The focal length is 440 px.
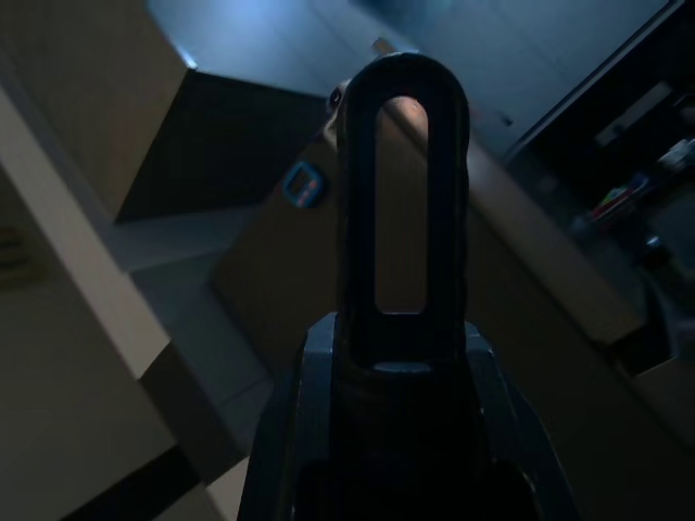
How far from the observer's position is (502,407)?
72 millimetres

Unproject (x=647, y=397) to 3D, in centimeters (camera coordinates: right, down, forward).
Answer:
(31.4, 14.2, 46.3)

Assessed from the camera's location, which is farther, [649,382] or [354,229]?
[649,382]

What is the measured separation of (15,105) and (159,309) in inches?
23.66

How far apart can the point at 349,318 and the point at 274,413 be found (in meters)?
0.020

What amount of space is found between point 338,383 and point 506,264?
0.461 metres

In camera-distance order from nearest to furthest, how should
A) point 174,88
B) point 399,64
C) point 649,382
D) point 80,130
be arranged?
point 399,64, point 649,382, point 174,88, point 80,130

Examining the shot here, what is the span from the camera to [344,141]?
0.237ft

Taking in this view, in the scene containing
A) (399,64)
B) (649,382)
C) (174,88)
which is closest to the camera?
(399,64)

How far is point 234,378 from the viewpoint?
73.3 cm

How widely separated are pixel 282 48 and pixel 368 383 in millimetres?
957

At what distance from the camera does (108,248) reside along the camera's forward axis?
0.765 meters

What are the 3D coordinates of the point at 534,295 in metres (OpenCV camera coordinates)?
(0.207, 0.036, 0.494)

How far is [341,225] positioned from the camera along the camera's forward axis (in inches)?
2.97

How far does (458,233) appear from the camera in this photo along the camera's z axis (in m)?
0.073

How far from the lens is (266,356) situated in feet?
2.581

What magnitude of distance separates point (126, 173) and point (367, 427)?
83.7cm

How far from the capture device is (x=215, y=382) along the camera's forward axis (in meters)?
0.710

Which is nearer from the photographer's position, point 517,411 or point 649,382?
point 517,411

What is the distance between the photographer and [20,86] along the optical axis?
937 mm

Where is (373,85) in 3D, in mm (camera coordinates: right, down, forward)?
(4, -29, 71)
